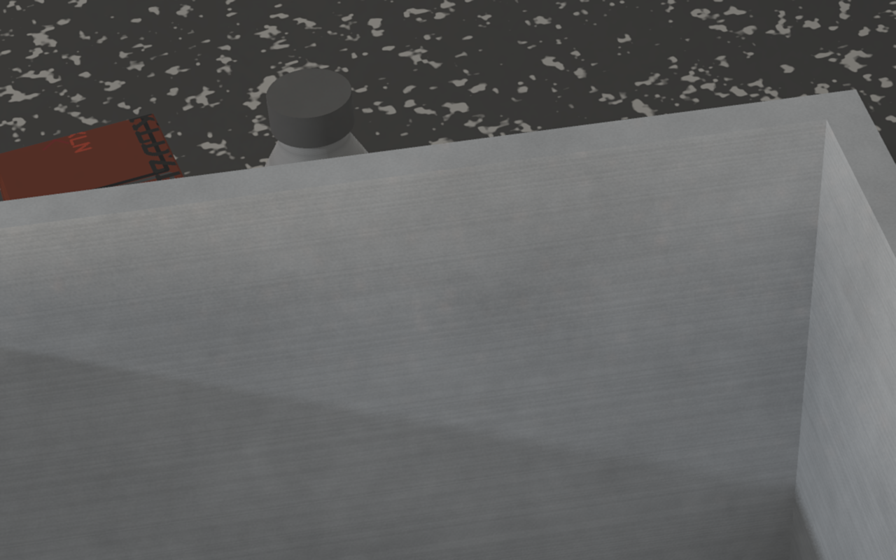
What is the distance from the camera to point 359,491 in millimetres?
696

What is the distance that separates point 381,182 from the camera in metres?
0.609

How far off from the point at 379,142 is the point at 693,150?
1.284ft

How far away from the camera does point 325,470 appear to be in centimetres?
68.7

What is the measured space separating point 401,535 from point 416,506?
0.016 metres

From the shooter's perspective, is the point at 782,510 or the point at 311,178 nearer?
the point at 311,178

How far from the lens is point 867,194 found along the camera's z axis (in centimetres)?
58.9

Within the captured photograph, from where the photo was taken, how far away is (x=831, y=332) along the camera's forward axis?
0.646 m

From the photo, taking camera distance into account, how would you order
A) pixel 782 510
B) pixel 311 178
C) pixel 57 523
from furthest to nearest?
pixel 782 510
pixel 57 523
pixel 311 178

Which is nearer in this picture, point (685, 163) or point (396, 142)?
point (685, 163)

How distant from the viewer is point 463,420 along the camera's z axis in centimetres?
68.0

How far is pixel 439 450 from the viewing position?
2.258 feet

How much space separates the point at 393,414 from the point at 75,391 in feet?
0.354

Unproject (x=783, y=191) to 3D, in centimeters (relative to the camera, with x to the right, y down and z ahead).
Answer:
(10.8, -2.9, 63.5)

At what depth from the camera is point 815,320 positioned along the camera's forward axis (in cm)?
66.6

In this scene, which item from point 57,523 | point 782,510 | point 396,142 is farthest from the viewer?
point 396,142

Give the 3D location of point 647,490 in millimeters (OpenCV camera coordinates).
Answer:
(73, 77, 717)

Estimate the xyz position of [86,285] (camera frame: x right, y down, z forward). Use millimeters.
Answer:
(-114, 2, 619)

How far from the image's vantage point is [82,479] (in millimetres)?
673

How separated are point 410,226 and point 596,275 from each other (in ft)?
0.220

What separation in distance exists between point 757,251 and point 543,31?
1.417ft

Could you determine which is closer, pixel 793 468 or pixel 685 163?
pixel 685 163

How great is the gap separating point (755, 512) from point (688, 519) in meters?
0.026
